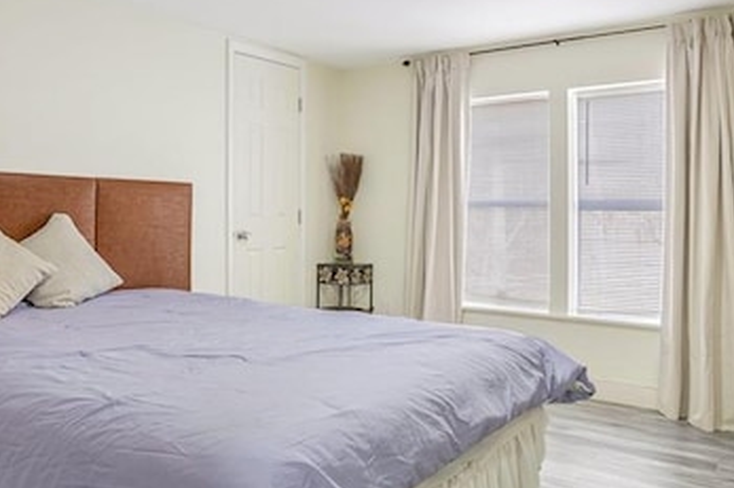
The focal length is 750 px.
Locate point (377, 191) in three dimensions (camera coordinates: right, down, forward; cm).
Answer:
(7, -42, 576)

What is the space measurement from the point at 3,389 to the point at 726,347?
3.74 meters

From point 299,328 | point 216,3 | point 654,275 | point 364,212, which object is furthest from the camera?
point 364,212

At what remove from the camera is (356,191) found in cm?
585

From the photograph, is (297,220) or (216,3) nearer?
(216,3)

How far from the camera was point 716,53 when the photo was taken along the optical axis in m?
4.29

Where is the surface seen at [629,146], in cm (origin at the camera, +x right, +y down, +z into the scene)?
(162, -62, 477)

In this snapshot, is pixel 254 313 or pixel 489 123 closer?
pixel 254 313

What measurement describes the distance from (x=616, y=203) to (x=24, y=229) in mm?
3498

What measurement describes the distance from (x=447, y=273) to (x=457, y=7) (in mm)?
1914

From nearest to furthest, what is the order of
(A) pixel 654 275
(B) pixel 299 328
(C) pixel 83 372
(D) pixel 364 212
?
(C) pixel 83 372, (B) pixel 299 328, (A) pixel 654 275, (D) pixel 364 212

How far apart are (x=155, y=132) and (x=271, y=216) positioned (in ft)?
3.98

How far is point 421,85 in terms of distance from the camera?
5.40m

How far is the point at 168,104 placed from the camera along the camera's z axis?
433 cm

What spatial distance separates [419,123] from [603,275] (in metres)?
1.62

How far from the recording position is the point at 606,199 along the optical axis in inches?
192

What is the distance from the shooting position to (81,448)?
5.86 ft

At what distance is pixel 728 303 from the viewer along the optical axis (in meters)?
4.31

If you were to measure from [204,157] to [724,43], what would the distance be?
3.09m

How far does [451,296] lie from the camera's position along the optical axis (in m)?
5.30

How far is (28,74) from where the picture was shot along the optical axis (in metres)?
3.54

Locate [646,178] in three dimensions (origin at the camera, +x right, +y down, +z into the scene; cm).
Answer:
(170, -42, 473)

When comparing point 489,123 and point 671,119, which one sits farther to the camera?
point 489,123
